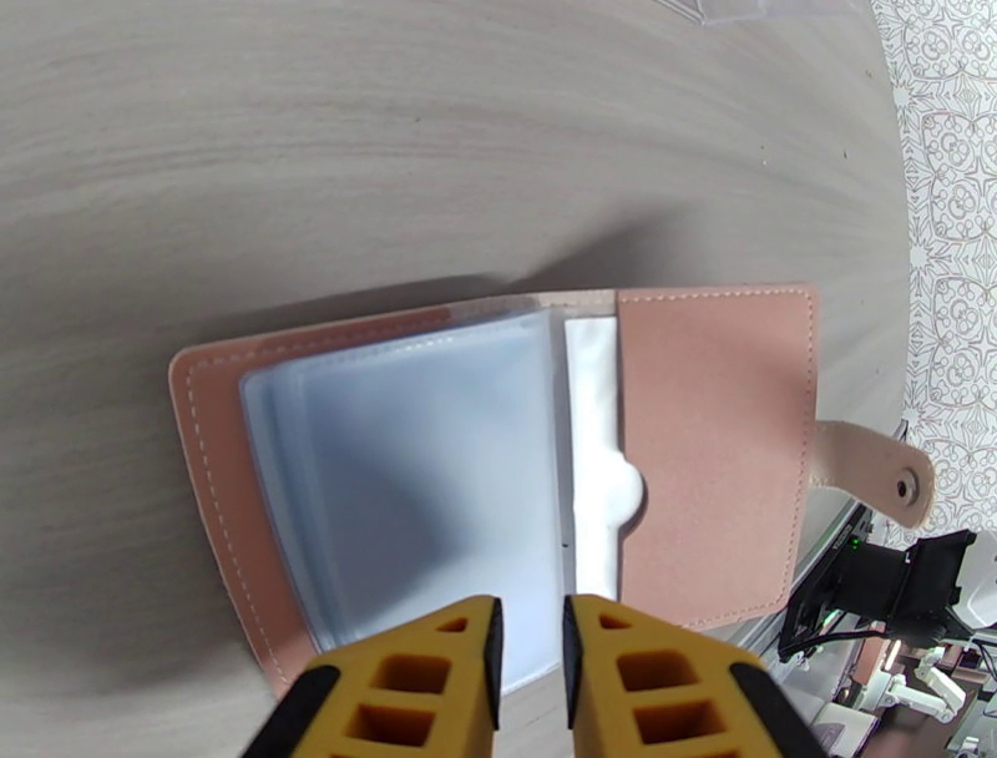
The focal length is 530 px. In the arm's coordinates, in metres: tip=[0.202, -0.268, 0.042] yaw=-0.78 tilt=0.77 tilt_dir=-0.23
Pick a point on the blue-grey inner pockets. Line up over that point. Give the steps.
Blue-grey inner pockets: at (411, 461)
Where the gripper would land: (462, 584)
Gap right in the picture ≈ -0.010 m
Gap up in the picture ≈ 0.030 m
Picture right, in the arm's axes = (cos(yaw), sin(yaw)) = (cos(-0.78), sin(-0.78)) = (0.711, -0.703)
Picture up, in the arm's axes = (-sin(yaw), cos(yaw)) = (0.703, 0.711)
Move = gap right × picture right + gap up × picture up = -0.010 × (0.711, -0.703) + 0.030 × (0.703, 0.711) = (0.014, 0.028) m
Target = tip + move = (0.202, -0.268) + (0.014, 0.028) = (0.216, -0.240) m
Distance to move = √(0.014² + 0.028²) = 0.031 m
Lined up to begin with (within 0.02 m)? 0.031 ≥ 0.02, so no
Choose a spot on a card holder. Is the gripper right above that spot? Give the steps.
Card holder: at (717, 436)
Where the gripper would land: (462, 584)
Gap right in the picture ≈ 0.067 m
Gap up in the picture ≈ 0.027 m
Picture right, in the arm's axes = (cos(yaw), sin(yaw)) = (cos(-0.78), sin(-0.78)) = (0.711, -0.703)
Picture up, in the arm's axes = (-sin(yaw), cos(yaw)) = (0.703, 0.711)
Move = gap right × picture right + gap up × picture up = 0.067 × (0.711, -0.703) + 0.027 × (0.703, 0.711) = (0.067, -0.028) m
Target = tip + move = (0.202, -0.268) + (0.067, -0.028) = (0.269, -0.296) m
Distance to move = √(0.067² + (-0.028)²) = 0.073 m
Lined up (within 0.02 m)? 0.073 ≥ 0.02, so no
